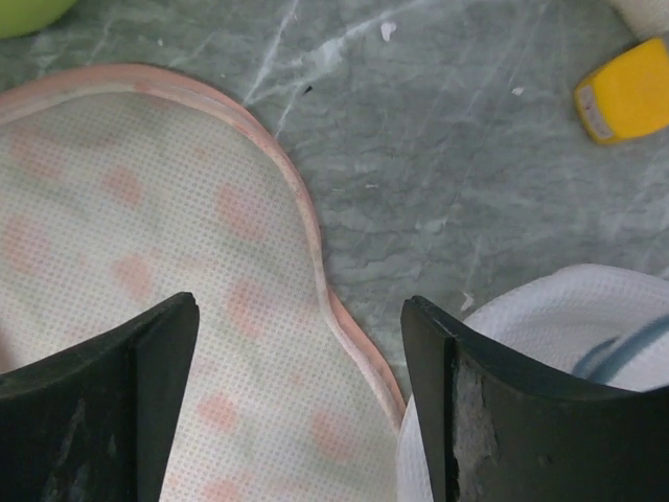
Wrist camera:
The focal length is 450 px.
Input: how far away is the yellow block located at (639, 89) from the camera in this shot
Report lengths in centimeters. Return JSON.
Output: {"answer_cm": 23.2}
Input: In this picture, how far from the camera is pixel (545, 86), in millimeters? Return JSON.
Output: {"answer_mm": 247}
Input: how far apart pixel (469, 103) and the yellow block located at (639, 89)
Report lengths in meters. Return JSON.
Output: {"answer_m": 0.082}
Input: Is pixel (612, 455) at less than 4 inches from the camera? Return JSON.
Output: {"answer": true}
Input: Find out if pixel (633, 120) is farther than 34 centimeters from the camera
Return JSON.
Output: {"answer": false}
